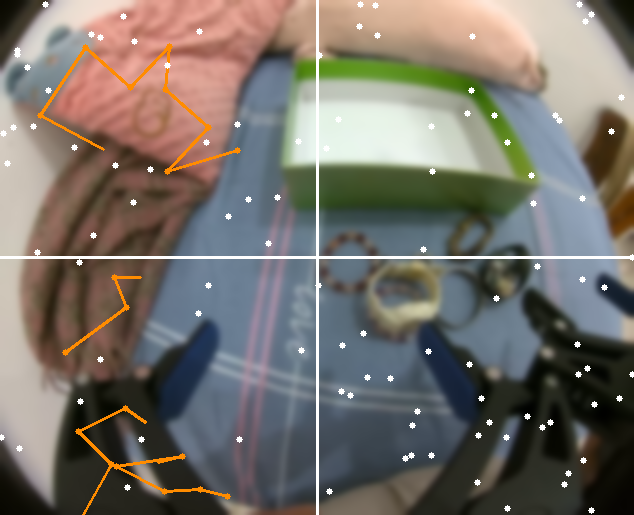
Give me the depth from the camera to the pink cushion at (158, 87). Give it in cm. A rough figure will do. 18
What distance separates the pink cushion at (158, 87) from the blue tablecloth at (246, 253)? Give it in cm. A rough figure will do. 22
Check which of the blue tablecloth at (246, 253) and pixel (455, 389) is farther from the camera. blue tablecloth at (246, 253)
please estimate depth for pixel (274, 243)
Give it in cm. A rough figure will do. 24
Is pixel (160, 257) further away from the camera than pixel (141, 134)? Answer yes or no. Yes.
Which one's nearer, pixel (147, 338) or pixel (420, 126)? pixel (147, 338)
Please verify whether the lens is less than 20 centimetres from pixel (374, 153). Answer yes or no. No.
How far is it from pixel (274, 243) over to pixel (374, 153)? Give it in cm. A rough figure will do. 16
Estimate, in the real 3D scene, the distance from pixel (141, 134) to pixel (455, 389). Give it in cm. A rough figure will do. 31
